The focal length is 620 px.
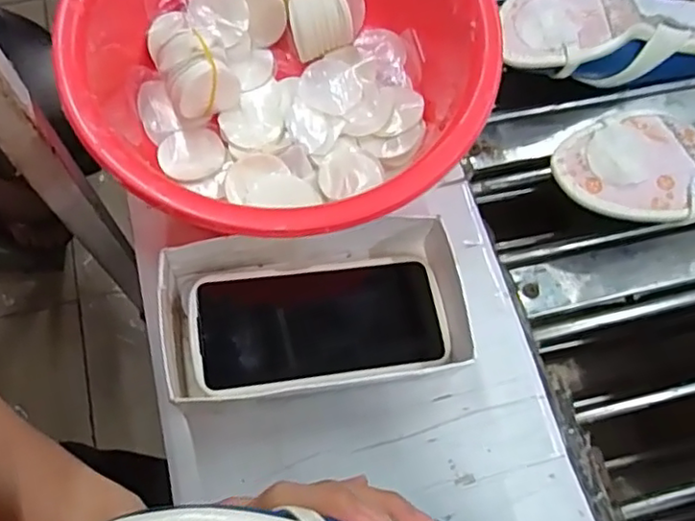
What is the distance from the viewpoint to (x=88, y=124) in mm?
360

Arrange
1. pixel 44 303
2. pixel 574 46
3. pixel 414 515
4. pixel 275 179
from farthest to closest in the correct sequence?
1. pixel 44 303
2. pixel 574 46
3. pixel 275 179
4. pixel 414 515

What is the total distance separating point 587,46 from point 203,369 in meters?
0.384

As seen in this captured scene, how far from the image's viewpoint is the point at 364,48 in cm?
50.2

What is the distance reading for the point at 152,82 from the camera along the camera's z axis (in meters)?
0.482

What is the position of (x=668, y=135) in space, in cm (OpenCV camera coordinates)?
(23.9, -9.4, 47.4)

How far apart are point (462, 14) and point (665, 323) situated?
524mm

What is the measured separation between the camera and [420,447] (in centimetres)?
41.6

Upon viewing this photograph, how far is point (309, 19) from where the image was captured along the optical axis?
0.479 m

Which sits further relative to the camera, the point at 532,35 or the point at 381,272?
the point at 532,35

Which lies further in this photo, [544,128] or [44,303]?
[44,303]

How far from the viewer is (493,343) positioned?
1.452 feet

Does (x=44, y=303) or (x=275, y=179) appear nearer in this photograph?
(x=275, y=179)

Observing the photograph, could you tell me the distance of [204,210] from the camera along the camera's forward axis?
350mm

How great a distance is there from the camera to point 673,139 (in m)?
0.473

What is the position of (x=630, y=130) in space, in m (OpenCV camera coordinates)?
(0.212, -0.098, 0.476)

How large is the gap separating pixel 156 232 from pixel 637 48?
0.427m

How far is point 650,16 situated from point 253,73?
0.341m

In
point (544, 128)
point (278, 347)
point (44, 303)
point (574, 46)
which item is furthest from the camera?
point (44, 303)

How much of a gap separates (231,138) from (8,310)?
988 mm

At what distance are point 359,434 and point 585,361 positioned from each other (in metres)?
0.422

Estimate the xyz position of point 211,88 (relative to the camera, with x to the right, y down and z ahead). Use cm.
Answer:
(-9.9, -12.5, 44.2)

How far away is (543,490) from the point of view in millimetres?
410
